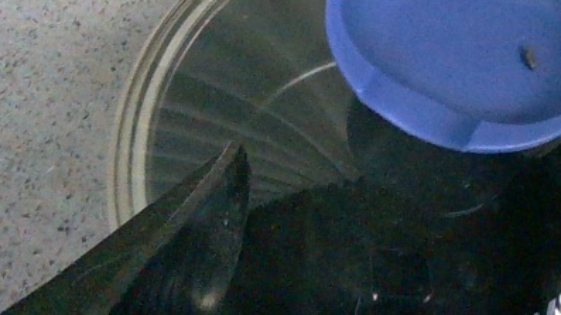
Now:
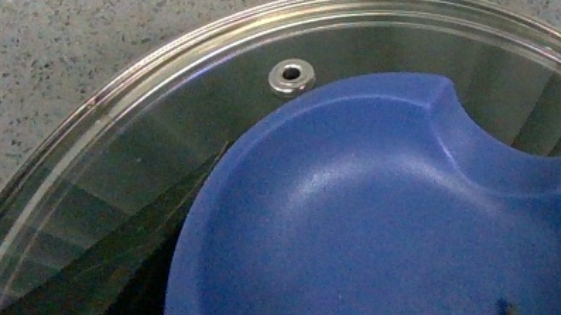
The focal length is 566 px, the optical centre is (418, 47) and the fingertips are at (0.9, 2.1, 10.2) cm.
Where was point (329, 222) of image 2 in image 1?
[410, 1]
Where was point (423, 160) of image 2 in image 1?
out of view
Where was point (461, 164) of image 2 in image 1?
out of view
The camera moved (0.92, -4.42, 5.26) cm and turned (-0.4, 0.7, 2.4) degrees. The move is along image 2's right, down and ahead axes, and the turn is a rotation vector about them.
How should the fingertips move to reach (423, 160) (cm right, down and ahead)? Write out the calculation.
In image 1: out of view, so can't triangulate
Depth ~ 8.8 cm
Right of the camera = (x - centre x) * depth / focal length = (423 - 418) * 8.8 / 566 = 0.1 cm
Down from the camera = (y - centre y) * depth / focal length = (160 - 47) * 8.8 / 566 = 1.8 cm
Offset = (right, down, depth) - fingertips = (0.1, 1.8, 8.8) - (0.9, 2.1, 10.2) = (-0.8, -0.3, -1.4) cm
Between the fingers? yes
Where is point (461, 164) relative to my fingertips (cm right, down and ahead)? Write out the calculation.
In image 1: out of view, so can't triangulate
Depth ~ 8.8 cm
Right of the camera = (x - centre x) * depth / focal length = (461 - 418) * 8.8 / 566 = 0.7 cm
Down from the camera = (y - centre y) * depth / focal length = (164 - 47) * 8.8 / 566 = 1.8 cm
Offset = (right, down, depth) - fingertips = (0.7, 1.8, 8.8) - (0.9, 2.1, 10.2) = (-0.2, -0.3, -1.4) cm
Between the fingers? yes
